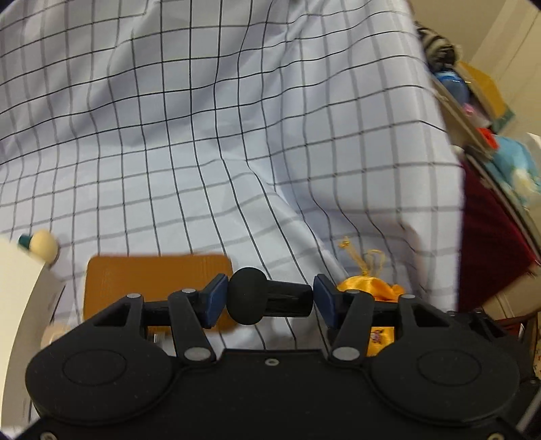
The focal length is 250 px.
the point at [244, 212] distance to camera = 294 mm.
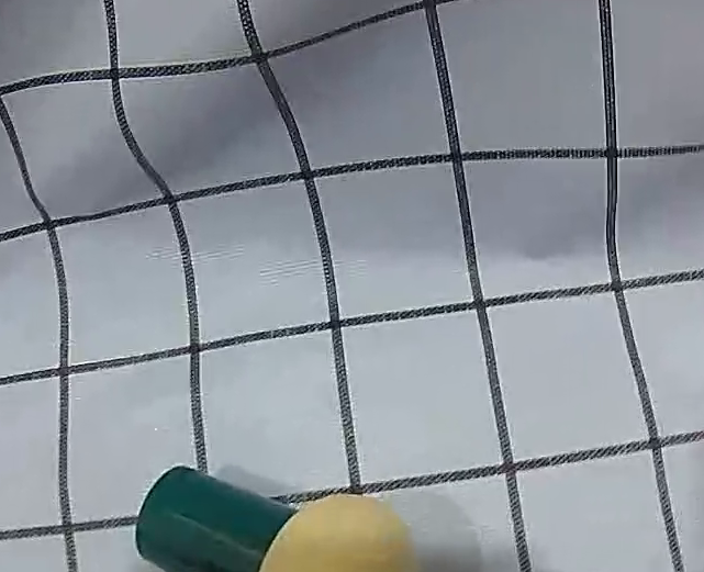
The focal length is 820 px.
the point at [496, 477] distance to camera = 175 mm.
